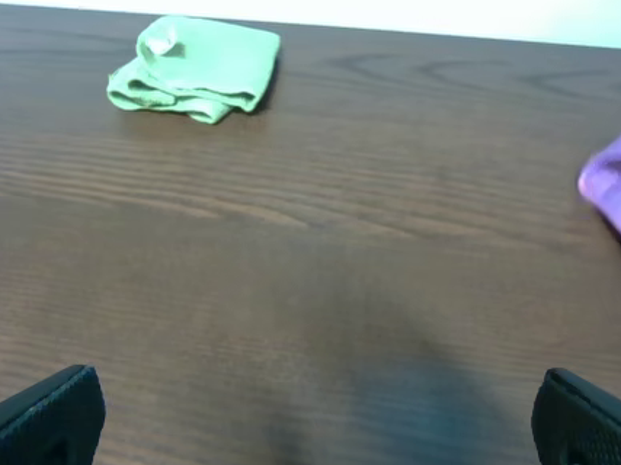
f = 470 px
At what distance from the camera does the spot at pixel column 317, row 77 appear, in cm?
Around 47.9 cm

Compute the depth of the spot at pixel column 515, row 82 in camera coordinates. Measure in cm.
Around 48.2 cm

Depth order question: does the spot at pixel column 173, row 332 come after the spot at pixel column 409, row 215 going away from the camera? Yes or no?
No

